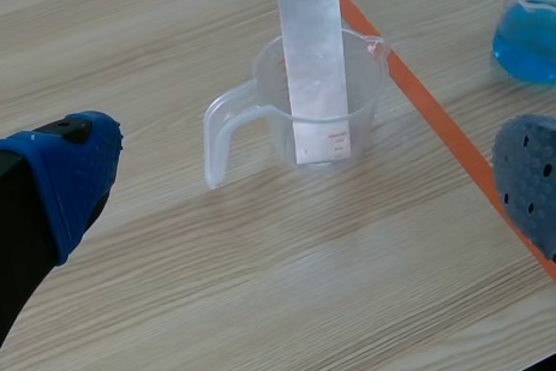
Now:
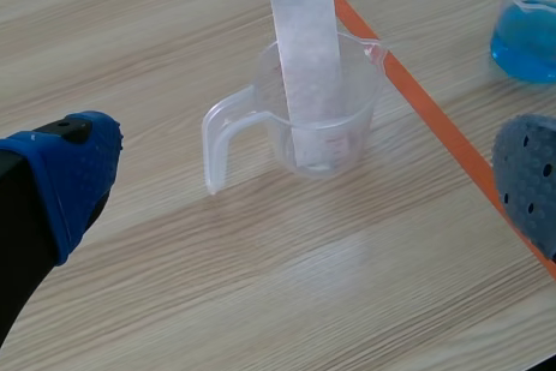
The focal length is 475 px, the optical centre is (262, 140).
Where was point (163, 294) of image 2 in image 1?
[162, 289]
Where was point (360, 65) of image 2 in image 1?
[363, 62]
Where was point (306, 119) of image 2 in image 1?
[308, 115]
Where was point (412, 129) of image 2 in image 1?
[413, 127]
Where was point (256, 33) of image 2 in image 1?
[258, 28]
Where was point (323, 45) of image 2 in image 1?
[325, 41]
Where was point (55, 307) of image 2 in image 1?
[53, 301]
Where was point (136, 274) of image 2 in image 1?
[134, 268]
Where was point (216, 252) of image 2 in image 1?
[215, 248]
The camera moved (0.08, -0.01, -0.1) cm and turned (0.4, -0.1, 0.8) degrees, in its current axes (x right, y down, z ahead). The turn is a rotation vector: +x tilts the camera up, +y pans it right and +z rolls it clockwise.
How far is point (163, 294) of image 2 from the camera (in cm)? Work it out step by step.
Same point in image 1: (162, 289)
Lens distortion: small
Without the rotation = (162, 289) rotated by (-0.4, 0.1, -0.8) degrees = (165, 294)
Parallax in x = 165 - 163 = 2 px, too small to triangulate
Estimated depth ≈ 33.3 cm
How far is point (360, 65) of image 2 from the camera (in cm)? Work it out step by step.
Same point in image 1: (363, 62)
Lens distortion: small
Without the rotation = (363, 62) rotated by (-0.4, 0.1, -0.8) degrees = (363, 64)
Parallax in x = 363 - 360 = 3 px, too small to triangulate
Estimated depth ≈ 34.4 cm
